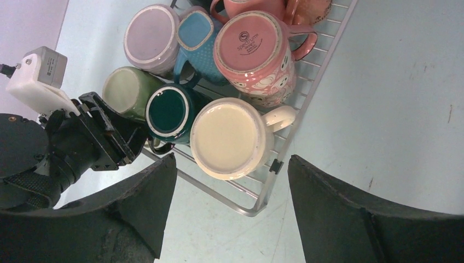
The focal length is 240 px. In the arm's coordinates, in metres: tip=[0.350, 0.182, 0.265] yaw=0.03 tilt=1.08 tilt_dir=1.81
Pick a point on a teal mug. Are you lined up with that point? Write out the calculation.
Teal mug: pixel (176, 103)
Going straight down, the gripper lands at: (281, 163)
Error right in the image ≈ -0.130 m
Error up in the image ≈ 0.080 m
Image right, in the arm's axes = (cos(yaw), sin(yaw)) = (cos(0.03), sin(0.03)) = (1.000, 0.030)
Image up, in the arm's axes = (-sin(yaw), cos(yaw)) = (-0.030, 1.000)
Move = error right × image right + error up × image up = -0.130 × (1.000, 0.030) + 0.080 × (-0.030, 1.000) = (-0.132, 0.076) m
Goal = tip + move = (0.350, 0.182) + (-0.132, 0.076) = (0.218, 0.258) m
Distance to move = √((-0.132)² + 0.076²) = 0.152 m
Lined up (within 0.02 m)? 0.152 ≥ 0.02, so no
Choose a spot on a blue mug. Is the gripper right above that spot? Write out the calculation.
Blue mug: pixel (200, 27)
Going straight down, the gripper lands at: (281, 163)
Error right in the image ≈ -0.084 m
Error up in the image ≈ 0.170 m
Image right, in the arm's axes = (cos(yaw), sin(yaw)) = (cos(0.03), sin(0.03)) = (1.000, 0.030)
Image up, in the arm's axes = (-sin(yaw), cos(yaw)) = (-0.030, 1.000)
Move = error right × image right + error up × image up = -0.084 × (1.000, 0.030) + 0.170 × (-0.030, 1.000) = (-0.089, 0.167) m
Goal = tip + move = (0.350, 0.182) + (-0.089, 0.167) = (0.261, 0.349) m
Distance to move = √((-0.089)² + 0.167²) = 0.189 m
Lined up (within 0.02 m)? 0.189 ≥ 0.02, so no
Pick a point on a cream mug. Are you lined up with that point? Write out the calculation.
Cream mug: pixel (231, 134)
Going straight down, the gripper lands at: (281, 163)
Error right in the image ≈ -0.050 m
Error up in the image ≈ 0.035 m
Image right, in the arm's axes = (cos(yaw), sin(yaw)) = (cos(0.03), sin(0.03)) = (1.000, 0.030)
Image up, in the arm's axes = (-sin(yaw), cos(yaw)) = (-0.030, 1.000)
Move = error right × image right + error up × image up = -0.050 × (1.000, 0.030) + 0.035 × (-0.030, 1.000) = (-0.051, 0.034) m
Goal = tip + move = (0.350, 0.182) + (-0.051, 0.034) = (0.299, 0.216) m
Distance to move = √((-0.051)² + 0.034²) = 0.061 m
Lined up (within 0.02 m)? 0.061 ≥ 0.02, so no
